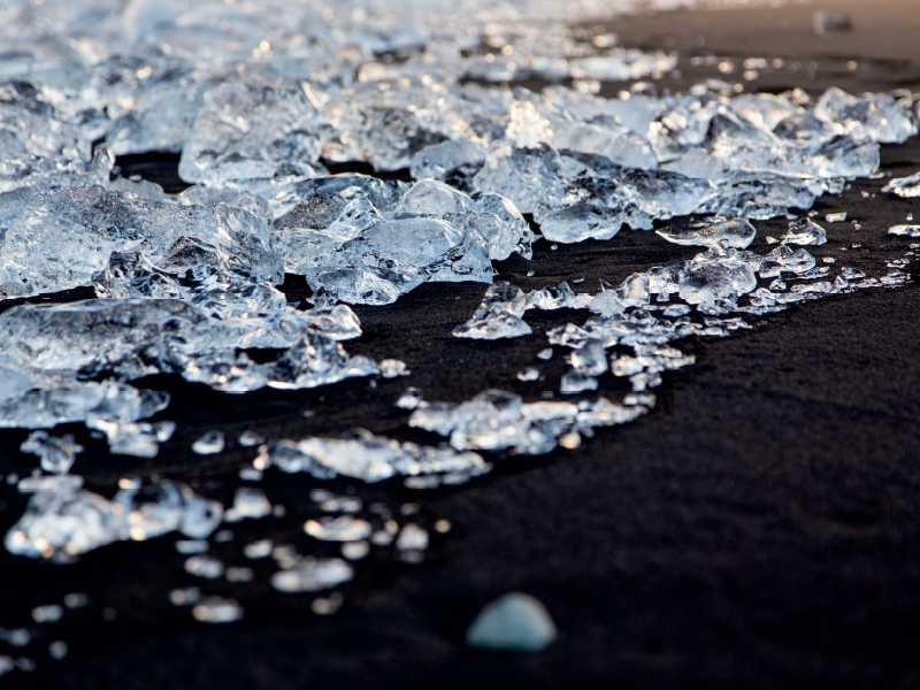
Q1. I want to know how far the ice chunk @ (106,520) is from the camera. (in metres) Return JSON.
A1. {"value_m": 1.005}

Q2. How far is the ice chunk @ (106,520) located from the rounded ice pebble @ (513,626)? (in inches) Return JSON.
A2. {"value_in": 13.4}

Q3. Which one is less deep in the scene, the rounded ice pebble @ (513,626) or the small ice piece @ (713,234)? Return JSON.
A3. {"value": "rounded ice pebble"}

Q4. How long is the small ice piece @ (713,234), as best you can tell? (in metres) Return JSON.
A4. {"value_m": 0.133}

